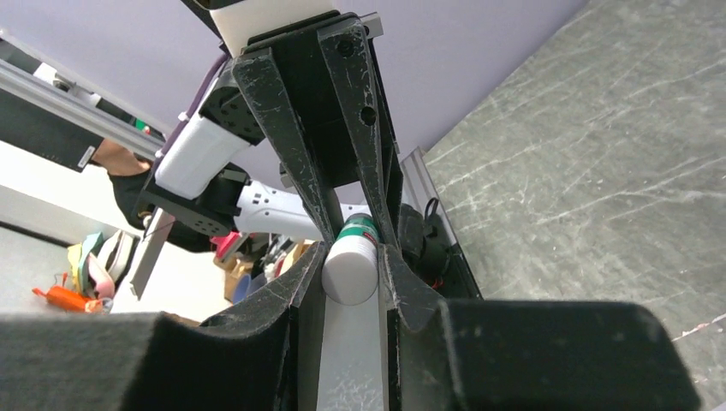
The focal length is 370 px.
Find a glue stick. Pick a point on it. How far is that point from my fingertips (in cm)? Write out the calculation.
Where the fingertips would meet: at (355, 250), depth: about 14.9 cm
Glue stick: at (351, 263), depth: about 12.6 cm
Ahead = object depth - fingertip depth = 12.6 - 14.9 = -2.3 cm
Right of the fingertips: about 0.0 cm
Down from the fingertips: about 0.1 cm
Distance = sqrt(ahead^2 + right^2 + down^2) = sqrt((-2.3)^2 + 0.0^2 + 0.1^2) = 2.3 cm
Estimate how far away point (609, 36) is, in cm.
56.0
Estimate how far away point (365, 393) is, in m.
0.60
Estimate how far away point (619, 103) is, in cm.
49.9
